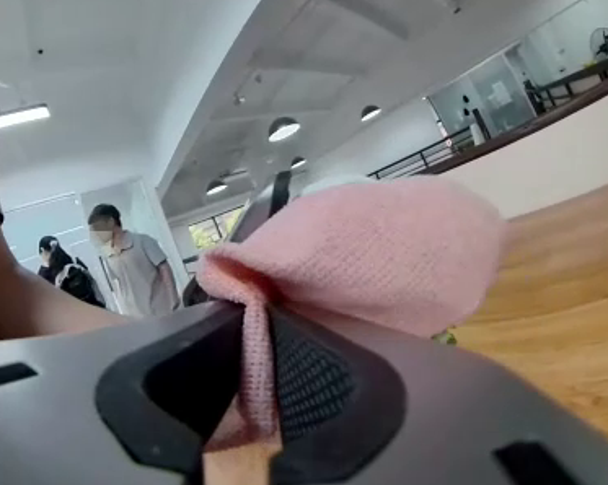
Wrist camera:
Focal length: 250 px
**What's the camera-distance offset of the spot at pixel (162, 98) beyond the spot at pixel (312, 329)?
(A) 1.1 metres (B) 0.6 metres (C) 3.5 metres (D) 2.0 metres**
(D) 2.0 metres

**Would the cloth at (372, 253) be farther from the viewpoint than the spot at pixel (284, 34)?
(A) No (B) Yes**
(A) No

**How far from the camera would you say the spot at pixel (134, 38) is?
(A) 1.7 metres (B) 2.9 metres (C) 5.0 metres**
(A) 1.7 metres

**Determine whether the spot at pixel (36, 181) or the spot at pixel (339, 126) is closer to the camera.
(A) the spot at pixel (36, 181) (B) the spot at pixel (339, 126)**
(A) the spot at pixel (36, 181)

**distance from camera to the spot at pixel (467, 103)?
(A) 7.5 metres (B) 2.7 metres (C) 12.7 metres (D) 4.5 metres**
(D) 4.5 metres

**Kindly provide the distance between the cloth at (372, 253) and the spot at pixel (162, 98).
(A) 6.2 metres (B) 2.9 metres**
(B) 2.9 metres

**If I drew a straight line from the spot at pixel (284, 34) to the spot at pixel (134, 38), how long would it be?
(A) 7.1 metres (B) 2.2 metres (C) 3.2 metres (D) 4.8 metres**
(B) 2.2 metres

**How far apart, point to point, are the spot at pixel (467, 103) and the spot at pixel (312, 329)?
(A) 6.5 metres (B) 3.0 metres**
(A) 6.5 metres

